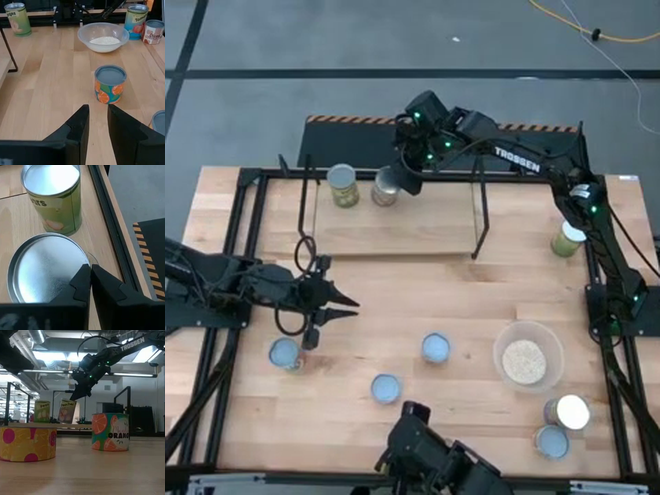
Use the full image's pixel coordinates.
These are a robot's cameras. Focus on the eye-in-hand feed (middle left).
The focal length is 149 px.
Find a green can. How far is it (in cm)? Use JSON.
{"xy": [55, 192], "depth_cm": 15.7}
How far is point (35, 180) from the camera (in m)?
0.16
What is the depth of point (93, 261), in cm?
22.8
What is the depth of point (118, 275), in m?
0.24
